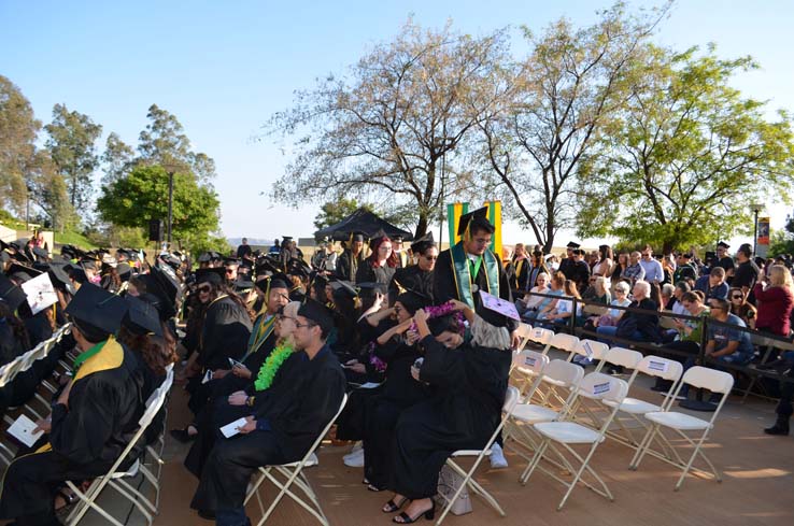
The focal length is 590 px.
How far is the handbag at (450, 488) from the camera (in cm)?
405.5
